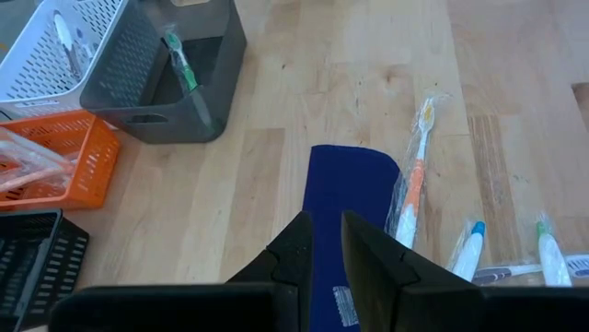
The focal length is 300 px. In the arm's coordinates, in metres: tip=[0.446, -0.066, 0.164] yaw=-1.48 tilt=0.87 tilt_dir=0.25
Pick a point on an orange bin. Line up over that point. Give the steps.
Orange bin: pixel (72, 132)
Going straight down, the gripper lands at: (346, 285)
Offset right in the image ≈ -0.323 m
Offset up in the image ≈ 0.183 m
Image right, in the arm's axes = (cos(yaw), sin(yaw)) = (cos(-1.48), sin(-1.48)) = (0.091, -0.996)
Image up, in the arm's axes = (-sin(yaw), cos(yaw)) = (0.996, 0.091)
Move = offset right × image right + offset up × image up = -0.323 × (0.091, -0.996) + 0.183 × (0.996, 0.091) = (0.153, 0.338) m
New position = tip + move = (0.446, -0.066) + (0.153, 0.338) = (0.599, 0.272) m
Distance to move = √(0.153² + 0.338²) = 0.371 m
Lined up before the move (within 0.02 m)? 0.371 ≥ 0.02, so no
